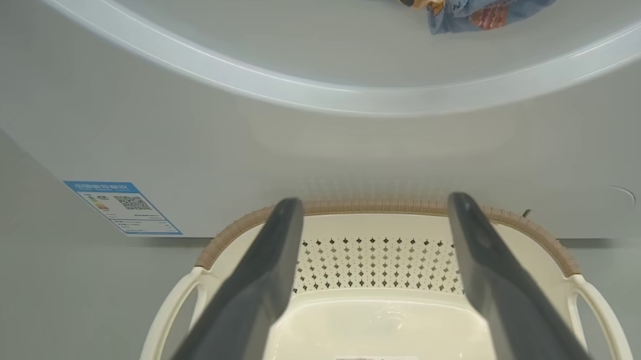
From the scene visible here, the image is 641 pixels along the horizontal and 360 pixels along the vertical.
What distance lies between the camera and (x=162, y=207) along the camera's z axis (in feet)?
1.212

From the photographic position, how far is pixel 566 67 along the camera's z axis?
222mm

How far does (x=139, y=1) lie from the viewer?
0.229 meters

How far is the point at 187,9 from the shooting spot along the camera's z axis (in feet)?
0.758

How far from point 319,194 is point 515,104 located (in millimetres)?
177

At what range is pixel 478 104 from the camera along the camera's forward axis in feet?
0.791

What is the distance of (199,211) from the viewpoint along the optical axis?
37.6 centimetres

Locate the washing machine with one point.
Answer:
(338, 152)

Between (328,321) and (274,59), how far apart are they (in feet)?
0.806

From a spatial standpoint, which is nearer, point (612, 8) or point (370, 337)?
point (612, 8)

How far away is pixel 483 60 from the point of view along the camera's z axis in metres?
0.226

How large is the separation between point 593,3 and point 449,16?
7.9 centimetres

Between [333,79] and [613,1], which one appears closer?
[613,1]

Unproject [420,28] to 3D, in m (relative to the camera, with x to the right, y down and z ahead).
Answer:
(0.059, -0.091, 0.216)

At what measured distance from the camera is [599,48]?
0.676ft

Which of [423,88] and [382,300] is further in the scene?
[382,300]

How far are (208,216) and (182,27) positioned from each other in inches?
7.69

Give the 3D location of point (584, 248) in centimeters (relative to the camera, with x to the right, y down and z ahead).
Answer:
(33.1, 8.7, 43.7)
